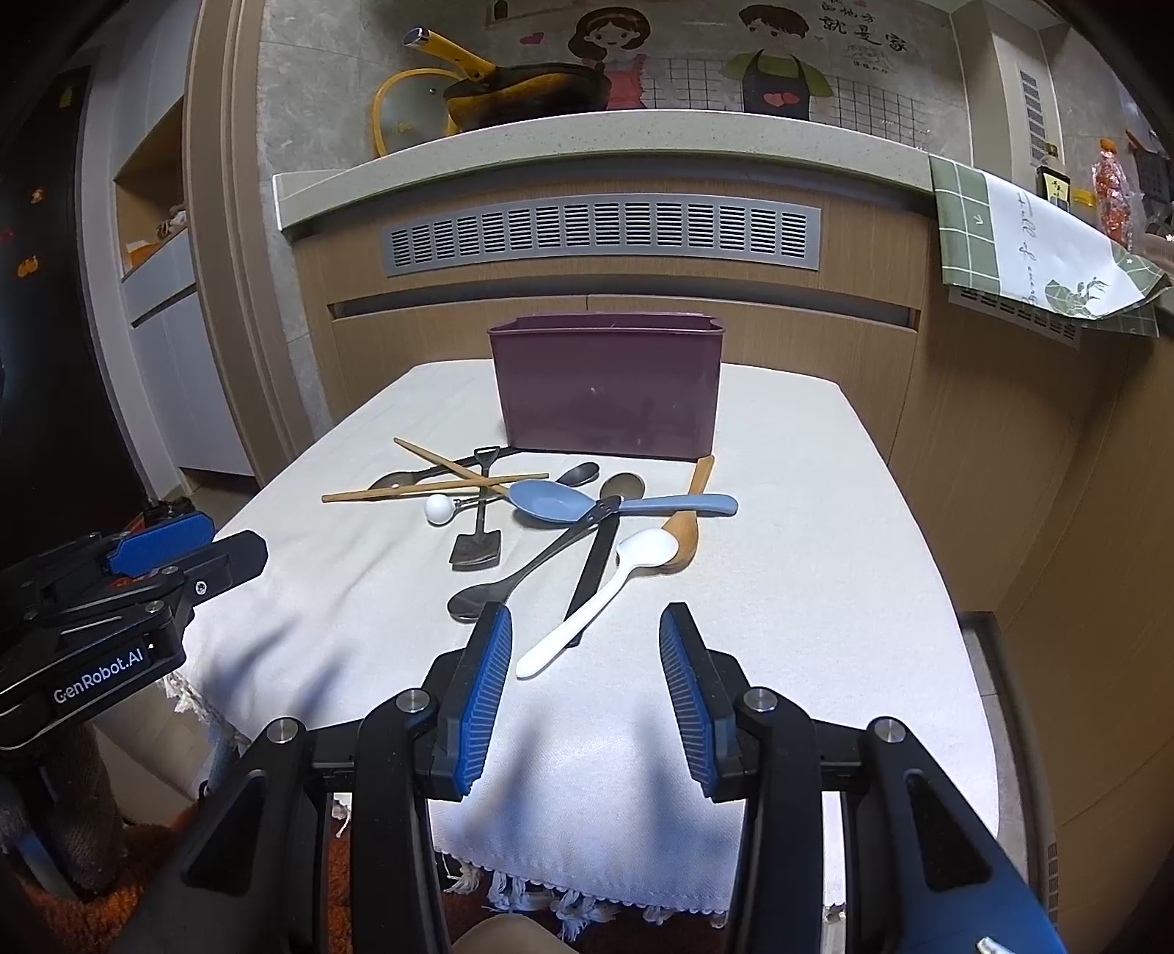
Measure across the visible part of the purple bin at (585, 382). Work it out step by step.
True size ≈ 17.7 cm
Opposite edges: (496, 375), (718, 388)
Apparent size = √((718 − 496)² + (388 − 375)²) = 222 px
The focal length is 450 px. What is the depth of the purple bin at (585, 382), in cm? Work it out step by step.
Depth = focal length × true size ÷ apparent size = 450 × 17.7 ÷ 222 = 35.9 cm
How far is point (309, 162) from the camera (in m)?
0.515
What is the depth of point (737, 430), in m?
0.402
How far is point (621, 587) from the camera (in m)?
0.256
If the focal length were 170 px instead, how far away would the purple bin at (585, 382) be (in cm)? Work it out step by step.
Depth = focal length × true size ÷ apparent size = 170 × 17.7 ÷ 222 = 13.6 cm
